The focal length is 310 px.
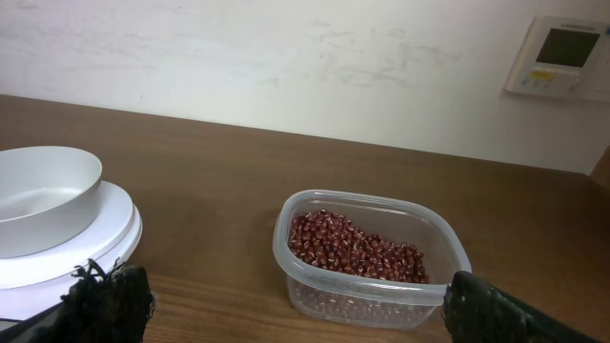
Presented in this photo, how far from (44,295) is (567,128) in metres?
0.801

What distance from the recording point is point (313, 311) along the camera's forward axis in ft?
0.873

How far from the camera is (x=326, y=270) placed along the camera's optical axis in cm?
22.7

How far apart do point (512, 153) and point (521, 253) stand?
30.7 cm

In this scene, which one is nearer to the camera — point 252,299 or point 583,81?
point 252,299

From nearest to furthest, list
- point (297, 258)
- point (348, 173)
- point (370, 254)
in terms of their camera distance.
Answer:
point (297, 258), point (370, 254), point (348, 173)

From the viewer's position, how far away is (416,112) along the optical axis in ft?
1.929

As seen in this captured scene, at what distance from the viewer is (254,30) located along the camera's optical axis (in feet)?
1.764

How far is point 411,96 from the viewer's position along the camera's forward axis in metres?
0.574

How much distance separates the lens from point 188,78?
58.5 cm

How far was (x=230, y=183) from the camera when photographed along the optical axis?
1.446ft

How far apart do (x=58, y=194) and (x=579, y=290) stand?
566 mm

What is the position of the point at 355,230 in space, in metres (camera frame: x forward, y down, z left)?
(0.293, 0.056, -0.050)

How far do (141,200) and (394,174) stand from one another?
0.383 m

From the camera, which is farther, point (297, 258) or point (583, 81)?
point (583, 81)

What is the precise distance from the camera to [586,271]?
1.211 feet

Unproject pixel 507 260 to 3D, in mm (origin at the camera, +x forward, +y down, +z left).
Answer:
(370, 108, -247)

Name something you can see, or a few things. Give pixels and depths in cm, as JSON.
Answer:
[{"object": "small display", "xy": [559, 55], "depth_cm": 51.9}]
